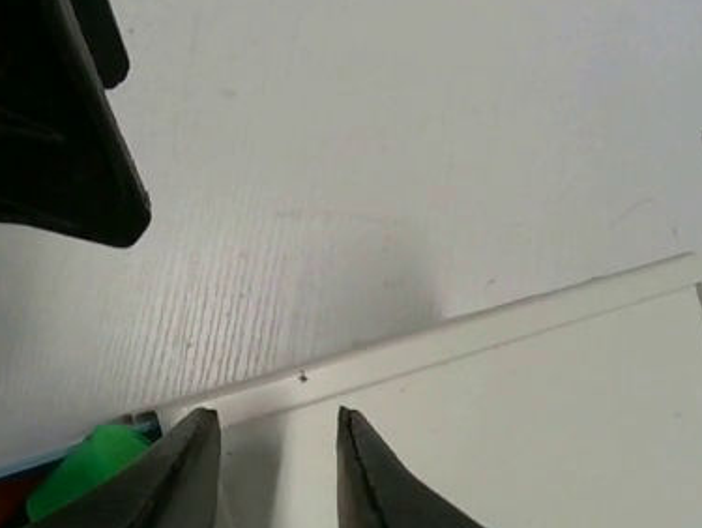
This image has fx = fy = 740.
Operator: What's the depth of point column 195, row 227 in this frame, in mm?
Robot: 341
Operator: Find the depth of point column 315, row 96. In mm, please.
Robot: 378
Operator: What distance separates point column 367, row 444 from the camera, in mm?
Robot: 118
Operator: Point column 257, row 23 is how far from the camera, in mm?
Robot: 375
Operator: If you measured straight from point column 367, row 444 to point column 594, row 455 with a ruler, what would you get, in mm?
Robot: 112
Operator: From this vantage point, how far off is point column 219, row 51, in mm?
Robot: 365
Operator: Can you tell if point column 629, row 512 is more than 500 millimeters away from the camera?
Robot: no
